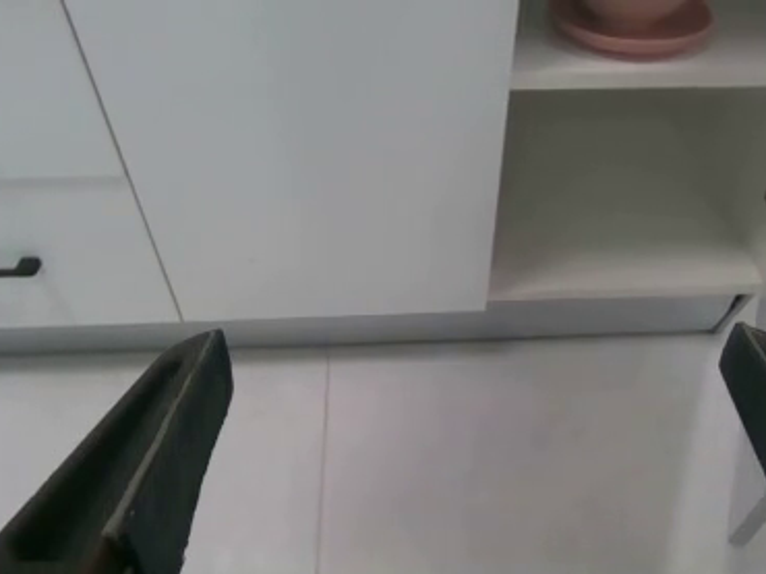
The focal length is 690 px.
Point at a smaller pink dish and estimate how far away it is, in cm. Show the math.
Location: (673, 34)
Edges: (560, 30), (711, 30)
Size in pixels = 711 - 560 = 151 px
True size: about 15.5 cm
Depth = focal length * true size / size in pixels = 690 * 15.5 / 151 = 70.8 cm
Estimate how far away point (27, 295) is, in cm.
82.2
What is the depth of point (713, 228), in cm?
98.3
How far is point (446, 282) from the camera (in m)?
0.858
